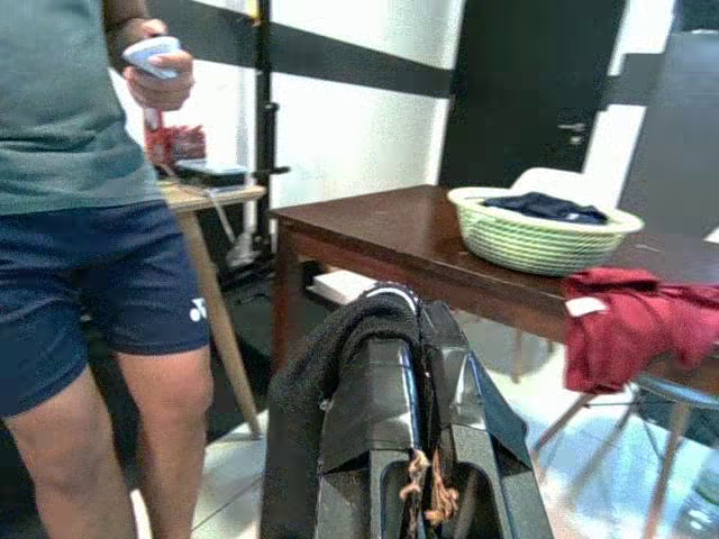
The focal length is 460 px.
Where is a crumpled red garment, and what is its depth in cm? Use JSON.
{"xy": [630, 326], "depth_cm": 51.5}
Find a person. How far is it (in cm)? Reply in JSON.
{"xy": [79, 224], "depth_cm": 54.3}
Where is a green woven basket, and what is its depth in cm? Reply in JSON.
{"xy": [540, 243], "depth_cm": 60.5}
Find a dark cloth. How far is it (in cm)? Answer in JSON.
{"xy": [300, 427], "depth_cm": 9.8}
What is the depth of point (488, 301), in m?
0.635
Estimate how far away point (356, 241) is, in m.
0.759
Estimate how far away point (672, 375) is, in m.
0.519
